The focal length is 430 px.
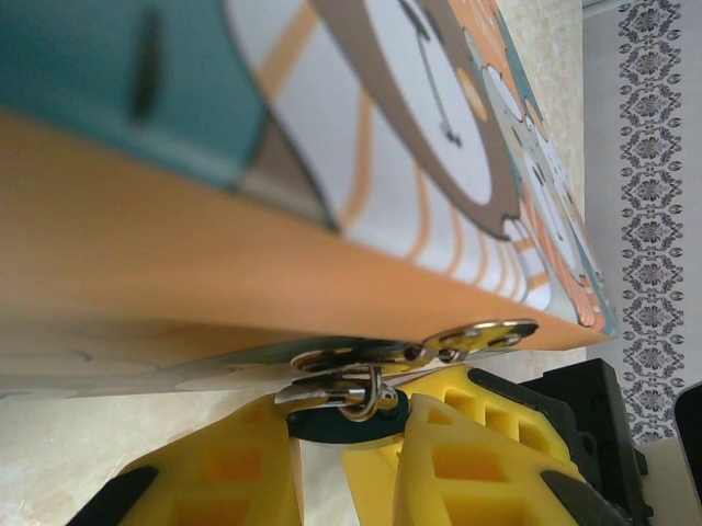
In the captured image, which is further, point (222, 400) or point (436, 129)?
point (222, 400)

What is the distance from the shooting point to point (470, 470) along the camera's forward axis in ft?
0.24

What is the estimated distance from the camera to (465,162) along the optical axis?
0.06 metres

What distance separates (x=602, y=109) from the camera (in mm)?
638

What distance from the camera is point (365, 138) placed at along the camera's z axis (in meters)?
0.04

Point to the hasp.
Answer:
(483, 334)

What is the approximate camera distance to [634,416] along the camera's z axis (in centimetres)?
61.3

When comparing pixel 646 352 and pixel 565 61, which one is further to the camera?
pixel 646 352

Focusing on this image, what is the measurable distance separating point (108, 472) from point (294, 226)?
0.12 meters

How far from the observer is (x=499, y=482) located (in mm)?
63

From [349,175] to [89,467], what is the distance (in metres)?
0.12

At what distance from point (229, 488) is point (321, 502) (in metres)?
0.14

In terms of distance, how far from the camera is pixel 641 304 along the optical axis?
1.998 ft

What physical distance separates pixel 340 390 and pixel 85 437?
0.262 feet

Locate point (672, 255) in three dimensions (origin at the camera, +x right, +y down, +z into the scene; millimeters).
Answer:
(453, -15, 587)

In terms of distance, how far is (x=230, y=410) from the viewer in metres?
0.15

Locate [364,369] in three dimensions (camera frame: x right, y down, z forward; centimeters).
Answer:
(0.4, 1.9, 8.0)
